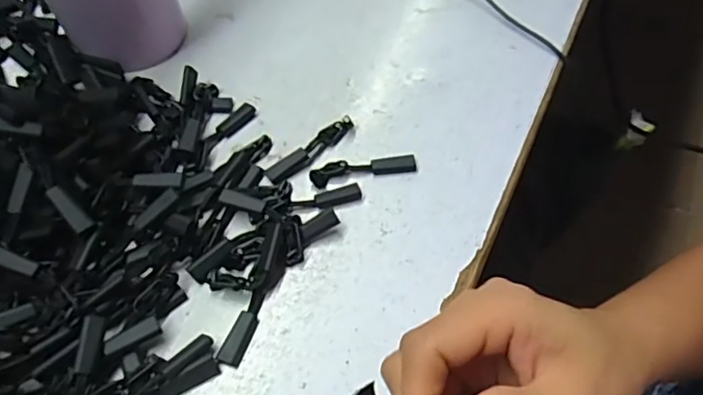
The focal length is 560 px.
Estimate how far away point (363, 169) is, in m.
0.29
